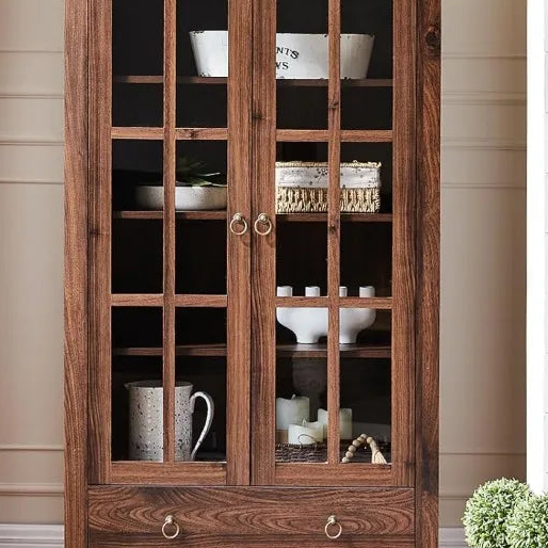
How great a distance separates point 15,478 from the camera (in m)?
3.54

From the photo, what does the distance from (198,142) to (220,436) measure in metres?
0.71

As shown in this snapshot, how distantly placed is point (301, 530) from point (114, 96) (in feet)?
3.72

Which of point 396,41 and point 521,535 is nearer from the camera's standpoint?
point 521,535

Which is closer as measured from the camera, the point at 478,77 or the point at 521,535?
the point at 521,535

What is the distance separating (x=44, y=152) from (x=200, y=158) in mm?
635

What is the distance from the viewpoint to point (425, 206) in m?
3.03

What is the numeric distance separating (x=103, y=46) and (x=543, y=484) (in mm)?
1490

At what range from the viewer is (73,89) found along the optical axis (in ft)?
9.94

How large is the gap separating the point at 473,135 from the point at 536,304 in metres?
0.59

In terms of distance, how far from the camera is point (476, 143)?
3462mm

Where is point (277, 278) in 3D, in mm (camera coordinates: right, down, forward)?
(9, 11, 3055)

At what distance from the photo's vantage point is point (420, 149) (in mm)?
3027

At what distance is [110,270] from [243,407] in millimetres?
460

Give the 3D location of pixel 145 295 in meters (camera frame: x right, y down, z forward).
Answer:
(-0.31, 0.05, 3.06)

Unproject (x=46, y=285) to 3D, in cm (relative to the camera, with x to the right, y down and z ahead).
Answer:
(-63, 3, 351)

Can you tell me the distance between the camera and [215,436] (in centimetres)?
309

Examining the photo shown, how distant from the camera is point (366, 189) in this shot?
3.04 metres

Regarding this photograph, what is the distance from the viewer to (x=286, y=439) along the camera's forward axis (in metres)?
3.08

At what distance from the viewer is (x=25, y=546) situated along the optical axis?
3524 mm
